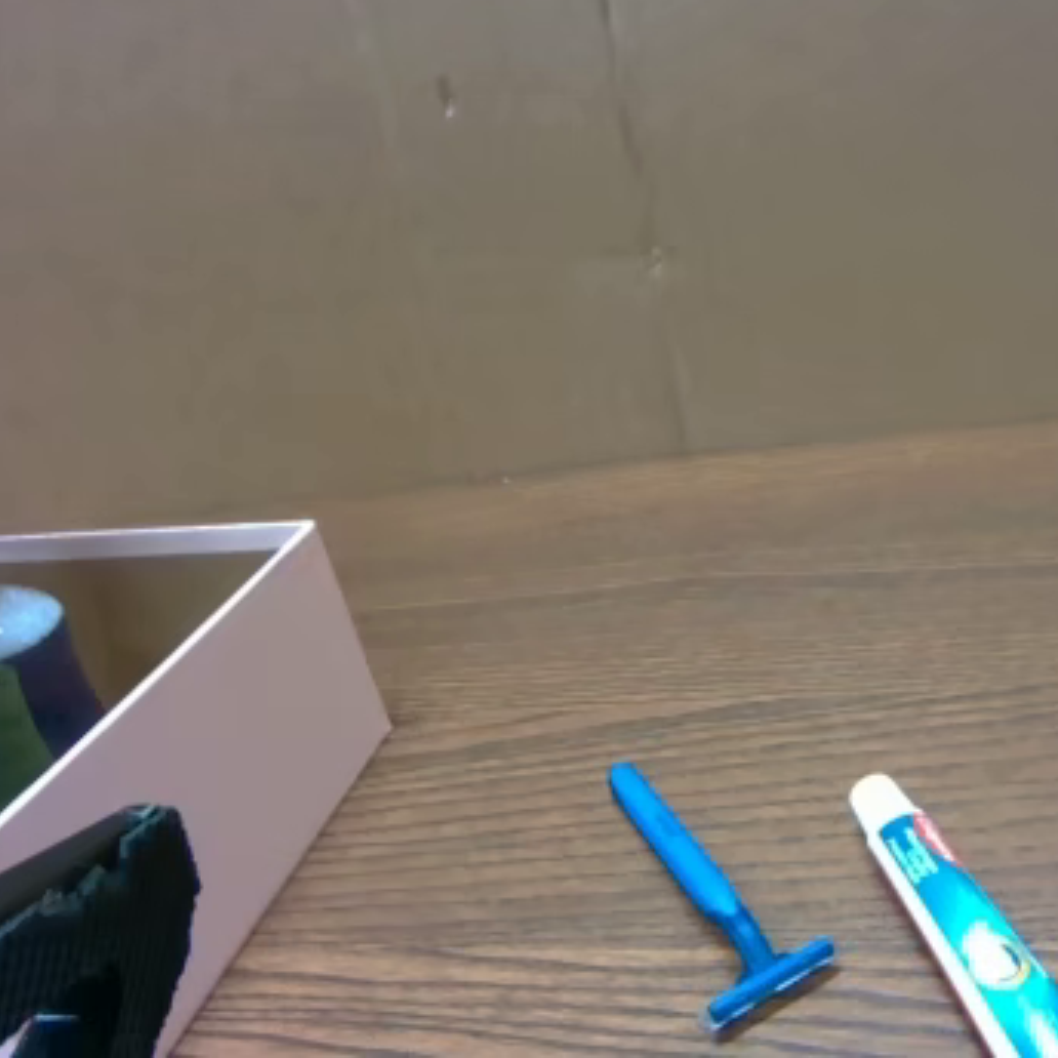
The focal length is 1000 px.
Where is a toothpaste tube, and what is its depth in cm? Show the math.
Pixel: (945, 902)
Edge pixels: (937, 953), (995, 908)
Apparent span = √((995 - 937)² + (953 - 908)²) = 73 px
Real span ≈ 2.0 cm
Distance from the camera = focal length × real span / apparent span = 1000 × 2.0 / 73 = 27.4 cm
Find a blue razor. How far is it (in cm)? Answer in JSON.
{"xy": [773, 970], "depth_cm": 28.2}
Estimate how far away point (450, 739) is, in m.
0.421
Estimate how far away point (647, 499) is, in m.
0.600
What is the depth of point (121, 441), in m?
0.693
